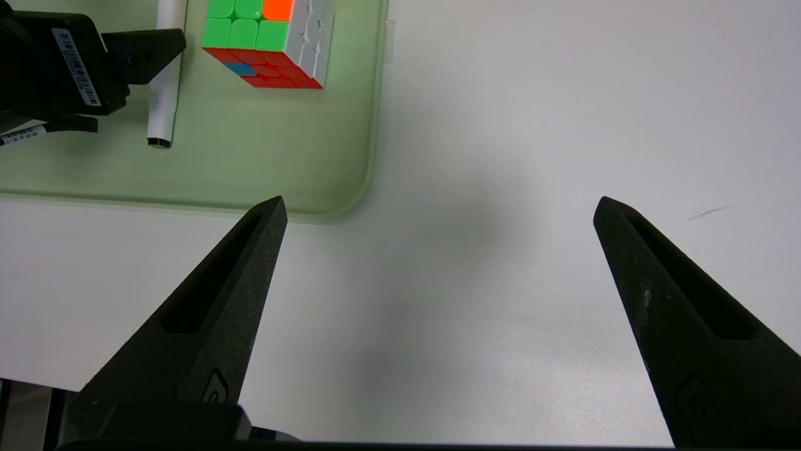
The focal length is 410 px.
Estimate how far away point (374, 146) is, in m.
0.268
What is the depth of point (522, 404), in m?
0.239
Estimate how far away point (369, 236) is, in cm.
26.6
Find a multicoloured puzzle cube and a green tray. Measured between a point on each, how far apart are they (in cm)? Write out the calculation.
Multicoloured puzzle cube: at (265, 35), depth ≈ 22.9 cm
Green tray: at (268, 143), depth ≈ 28.5 cm
Difference in the image plane ≈ 5.2 cm
Depth difference = 28.5 - 22.9 = 5.6 cm
Total distance = sqrt(difference in the image plane^2 + depth difference^2) = sqrt(5.2^2 + 5.6^2) = 7.6 cm
